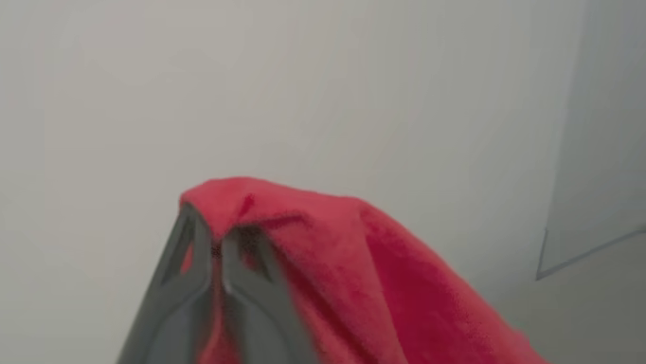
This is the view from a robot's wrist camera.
Q: Depth to the spot at (32, 200), please. Round it.
A: 15 inches
Q: If you measured from the camera, would the spot at (377, 167) or the spot at (10, 185) be closer?
A: the spot at (10, 185)
Q: Give the depth of the spot at (382, 137) relative to the camera. Round it.
A: 21 inches
Q: Tell me the distance from the camera to the spot at (420, 69). Round it.
A: 20 inches
Q: Estimate the distance from the camera to the spot at (284, 33). Round it.
A: 16 inches
Q: what is distance of the spot at (512, 264) to the camera
Round it.
A: 32 inches
